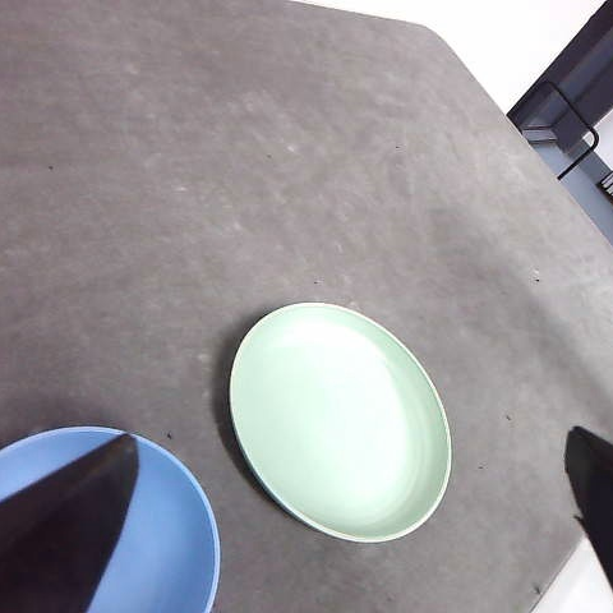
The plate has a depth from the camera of 18.5 in.
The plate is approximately 7.7 in in width.
